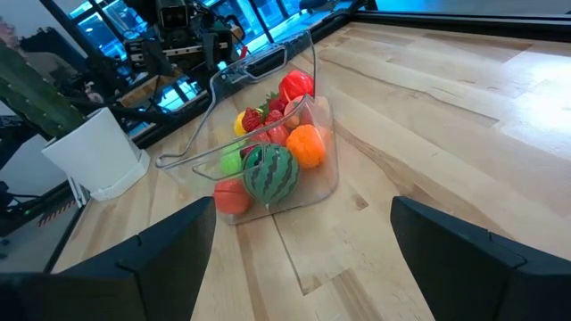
Q1. point (261, 76) or point (242, 188) nearer to camera
A1. Point (242, 188)

Q2. Estimate how far from the lens point (412, 305) is.
A2. About 18.9 centimetres

Q3. Now determine: point (269, 236) or point (29, 242), which is farther from the camera?
A3. Point (29, 242)

Q4. Depth reading at point (377, 125)?
A4. About 35.0 centimetres

Q5. Quick one: depth of point (521, 81)?
A5. About 29.3 centimetres

Q6. In three-dimensional space, how far apart are point (521, 81) and point (29, 242)?
A6. About 85.3 centimetres

Q7. Distance of point (377, 125) relative to point (269, 236)?
A7. About 18.3 centimetres

